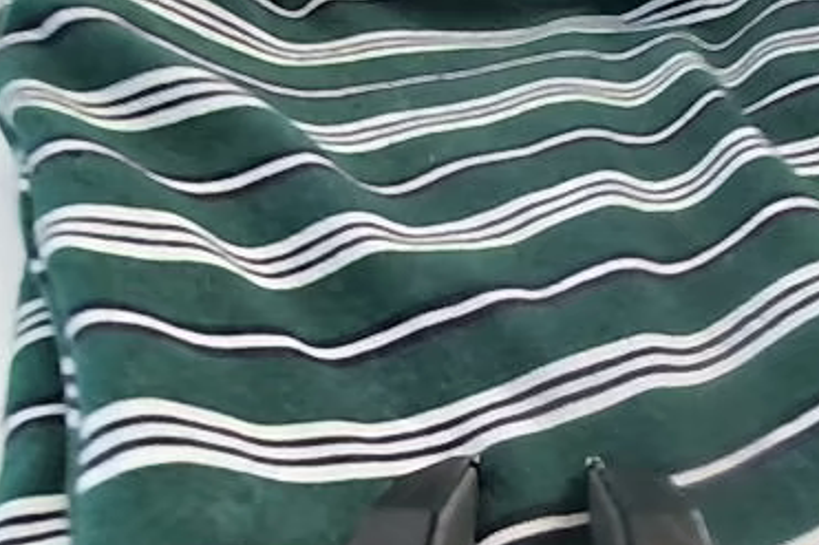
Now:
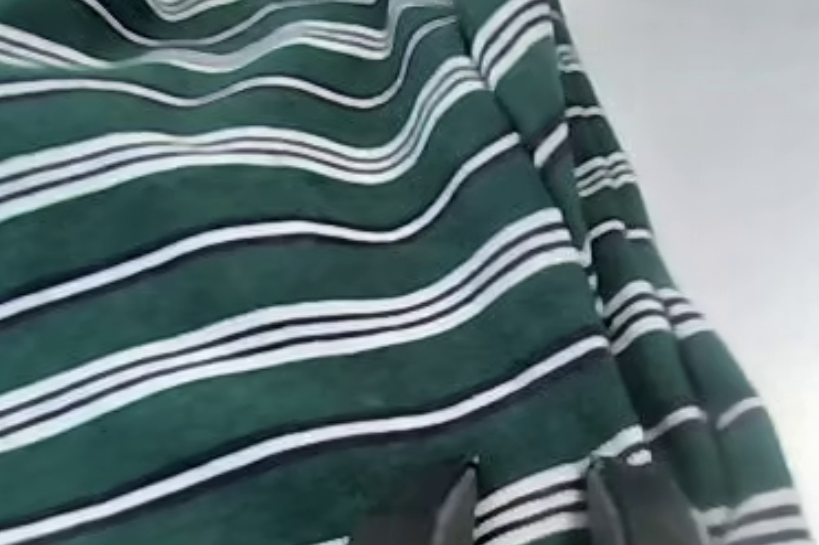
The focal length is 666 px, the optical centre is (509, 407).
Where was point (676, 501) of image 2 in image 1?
on the gripper
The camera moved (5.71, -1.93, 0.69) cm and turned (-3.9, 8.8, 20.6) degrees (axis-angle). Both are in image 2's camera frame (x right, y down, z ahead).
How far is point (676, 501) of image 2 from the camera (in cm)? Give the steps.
Same point in image 1: it moves with the camera, so can't triangulate
Estimated depth ≈ 7.9 cm
